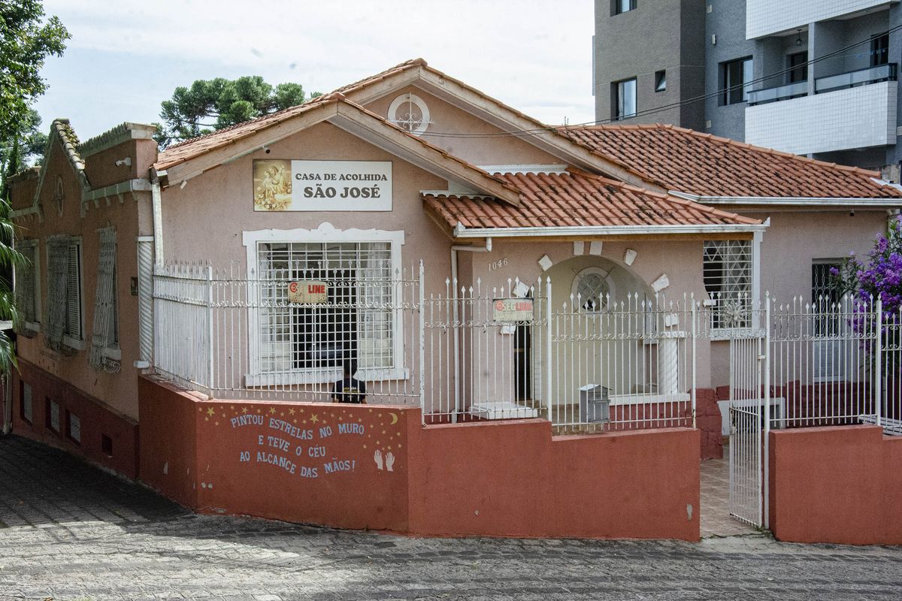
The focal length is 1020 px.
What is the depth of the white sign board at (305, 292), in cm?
935.9
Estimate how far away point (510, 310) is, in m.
9.375
